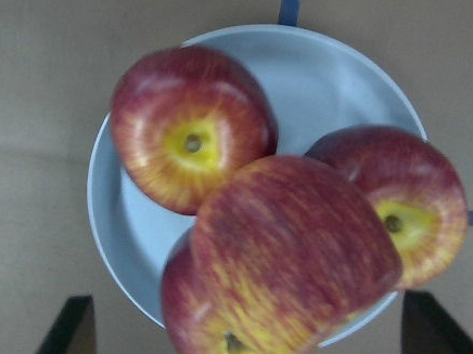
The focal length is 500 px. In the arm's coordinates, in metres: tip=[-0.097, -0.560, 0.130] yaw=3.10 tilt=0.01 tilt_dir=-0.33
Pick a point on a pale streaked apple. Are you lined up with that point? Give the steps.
Pale streaked apple: at (292, 245)
Where the gripper would land: (244, 292)
Offset right in the picture ≈ 0.015 m
Offset up in the picture ≈ 0.019 m
Picture right, in the arm's axes = (cos(yaw), sin(yaw)) = (cos(3.10), sin(3.10)) = (-0.999, 0.042)
Picture up, in the arm's axes = (-sin(yaw), cos(yaw)) = (-0.042, -0.999)
Move = offset right × picture right + offset up × picture up = 0.015 × (-0.999, 0.042) + 0.019 × (-0.042, -0.999) = (-0.016, -0.018) m
New position = tip + move = (-0.097, -0.560) + (-0.016, -0.018) = (-0.113, -0.578) m
Length of the move = √((-0.016)² + (-0.018)²) = 0.024 m
Lined up (within 0.02 m)? 0.024 ≥ 0.02, so no
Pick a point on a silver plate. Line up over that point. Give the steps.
Silver plate: at (336, 71)
Where the gripper would land: (244, 292)
Offset right in the picture ≈ 0.054 m
Offset up in the picture ≈ 0.074 m
Picture right, in the arm's axes = (cos(yaw), sin(yaw)) = (cos(3.10), sin(3.10)) = (-0.999, 0.042)
Picture up, in the arm's axes = (-sin(yaw), cos(yaw)) = (-0.042, -0.999)
Move = offset right × picture right + offset up × picture up = 0.054 × (-0.999, 0.042) + 0.074 × (-0.042, -0.999) = (-0.057, -0.072) m
New position = tip + move = (-0.097, -0.560) + (-0.057, -0.072) = (-0.154, -0.632) m
Length of the move = √((-0.057)² + (-0.072)²) = 0.092 m
Already lined up (within 0.02 m)? 0.092 ≥ 0.02, so no
